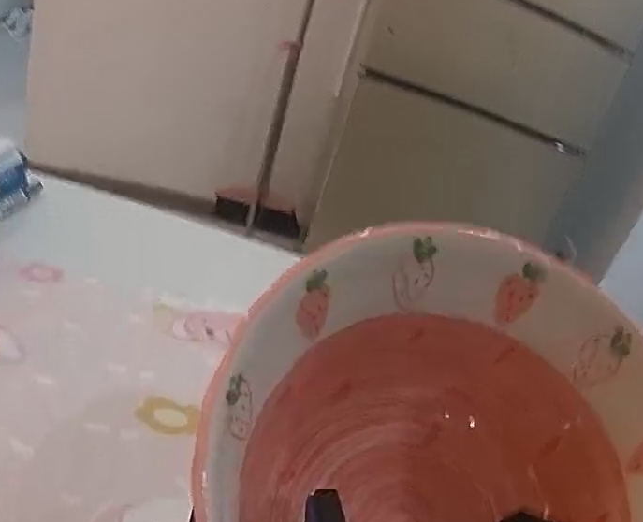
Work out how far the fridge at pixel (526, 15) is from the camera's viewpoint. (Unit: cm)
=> 99.6 cm from the camera.
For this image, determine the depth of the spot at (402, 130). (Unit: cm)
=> Maybe 113.7 cm.
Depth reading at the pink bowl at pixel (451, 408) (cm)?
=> 15.0 cm.
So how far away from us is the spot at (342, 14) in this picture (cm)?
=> It's roughly 135.4 cm from the lens.
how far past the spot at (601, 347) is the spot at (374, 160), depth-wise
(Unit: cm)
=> By about 104.1 cm.
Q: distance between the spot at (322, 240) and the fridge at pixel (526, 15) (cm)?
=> They're about 66.4 cm apart.
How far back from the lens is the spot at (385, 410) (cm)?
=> Somewhere near 14.5 cm.
